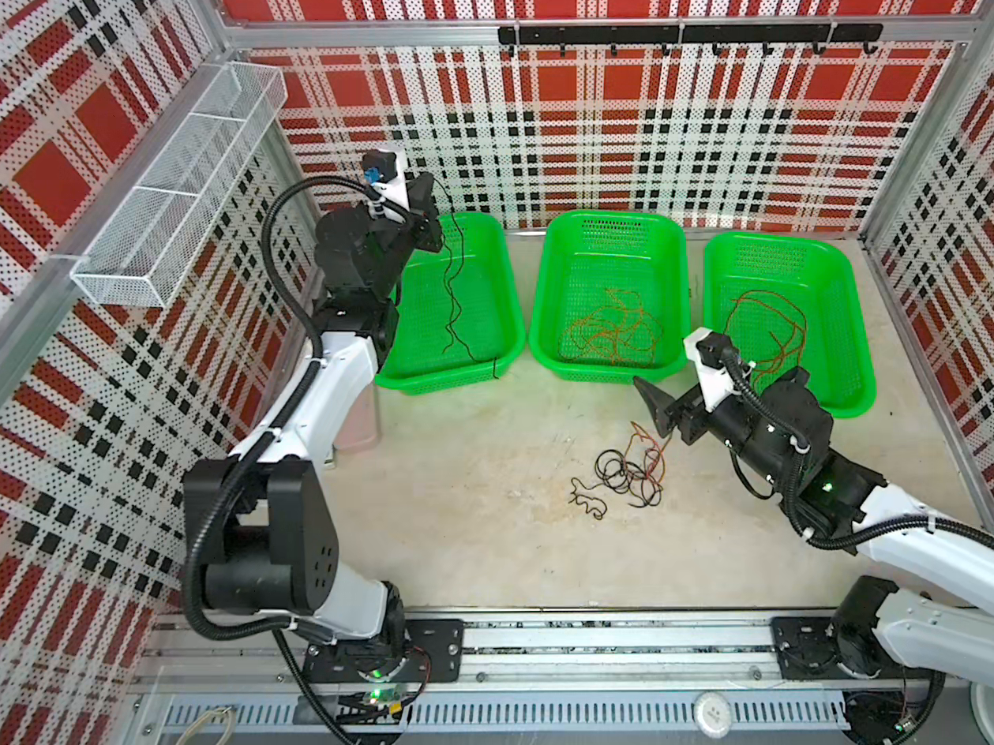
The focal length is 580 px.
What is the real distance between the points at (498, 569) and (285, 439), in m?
0.467
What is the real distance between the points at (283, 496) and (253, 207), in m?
0.763
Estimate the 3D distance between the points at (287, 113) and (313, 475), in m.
0.814
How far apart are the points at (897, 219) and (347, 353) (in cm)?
109.4
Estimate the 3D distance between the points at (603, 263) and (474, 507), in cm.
53.3
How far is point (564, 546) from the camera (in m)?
0.836
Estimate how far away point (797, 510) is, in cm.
58.1
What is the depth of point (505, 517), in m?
0.868
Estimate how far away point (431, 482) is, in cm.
90.4
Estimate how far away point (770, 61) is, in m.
0.979
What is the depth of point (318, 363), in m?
0.549
